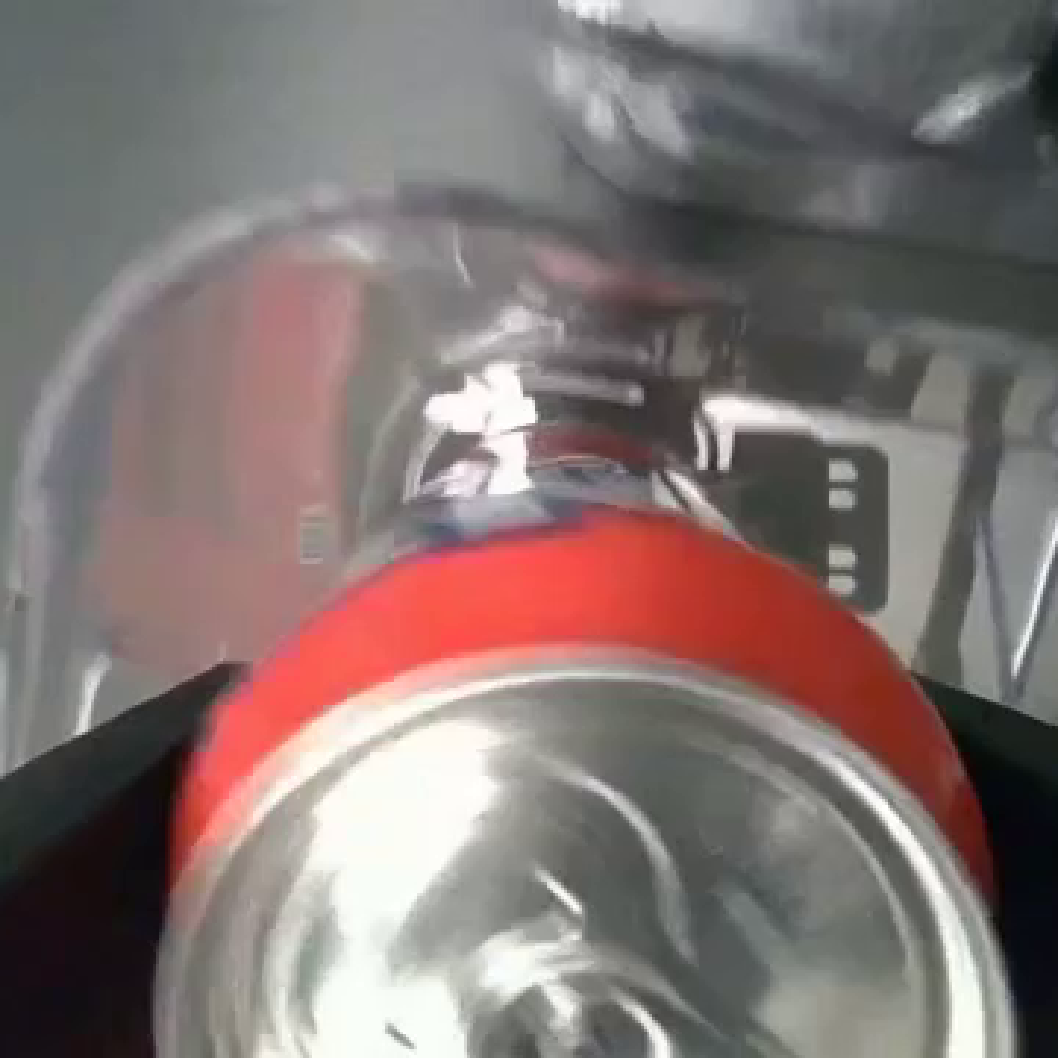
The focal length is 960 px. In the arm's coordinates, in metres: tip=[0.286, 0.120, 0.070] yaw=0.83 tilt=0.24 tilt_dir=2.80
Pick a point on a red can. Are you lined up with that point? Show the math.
Red can: at (574, 794)
Going straight down, the gripper lands at: (584, 703)
Gap right in the image ~ 0.000 m
Gap up in the image ~ 0.008 m, after correcting for the viewing angle (in raw pixels, the point is below the landing spot)
Image right, in the arm's axes = (cos(yaw), sin(yaw)) = (cos(0.83), sin(0.83)) = (0.675, 0.738)
Image up, in the arm's axes = (-sin(yaw), cos(yaw)) = (-0.738, 0.675)
Move = gap right * image right + gap up * image up = 0.000 * (0.675, 0.738) + 0.008 * (-0.738, 0.675) = (-0.006, 0.005) m
Target = tip + move = (0.286, 0.120) + (-0.006, 0.005) = (0.280, 0.125) m
Distance to move = sqrt((-0.006)**2 + 0.005**2) = 0.008 m
Lined up (within 0.02 m)? 0.008 < 0.02, so yes
